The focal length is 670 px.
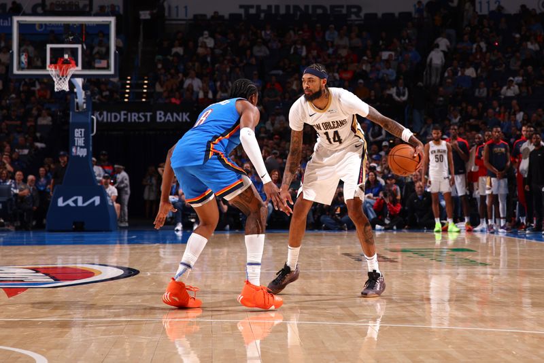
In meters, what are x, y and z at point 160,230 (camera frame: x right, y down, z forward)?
(-2.42, 1.07, 14.46)

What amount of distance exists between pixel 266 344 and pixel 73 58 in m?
10.8

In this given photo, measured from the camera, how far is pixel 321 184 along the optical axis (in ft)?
19.6

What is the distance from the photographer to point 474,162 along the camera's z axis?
1398 cm

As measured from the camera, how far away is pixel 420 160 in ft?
19.5

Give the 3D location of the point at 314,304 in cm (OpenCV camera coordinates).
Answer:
(33, 97, 524)

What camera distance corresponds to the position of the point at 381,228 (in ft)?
48.4

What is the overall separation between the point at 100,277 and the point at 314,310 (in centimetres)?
274

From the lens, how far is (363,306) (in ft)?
16.9

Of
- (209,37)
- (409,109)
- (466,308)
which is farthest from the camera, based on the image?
(209,37)

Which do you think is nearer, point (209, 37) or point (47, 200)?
point (47, 200)

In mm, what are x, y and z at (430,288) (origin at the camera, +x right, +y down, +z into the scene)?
(1421, 962, 5977)

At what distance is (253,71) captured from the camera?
2056cm

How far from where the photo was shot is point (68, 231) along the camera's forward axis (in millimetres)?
13898

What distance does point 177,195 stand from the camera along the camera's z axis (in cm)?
1465

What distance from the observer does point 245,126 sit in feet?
16.6

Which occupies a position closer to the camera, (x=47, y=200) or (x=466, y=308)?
(x=466, y=308)

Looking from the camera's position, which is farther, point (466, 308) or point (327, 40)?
point (327, 40)

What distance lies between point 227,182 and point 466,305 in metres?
2.06

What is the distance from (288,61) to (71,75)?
901 centimetres

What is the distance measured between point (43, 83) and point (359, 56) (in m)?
9.87

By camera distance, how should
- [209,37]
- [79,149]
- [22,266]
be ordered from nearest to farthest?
[22,266]
[79,149]
[209,37]

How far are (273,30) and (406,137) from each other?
58.9ft
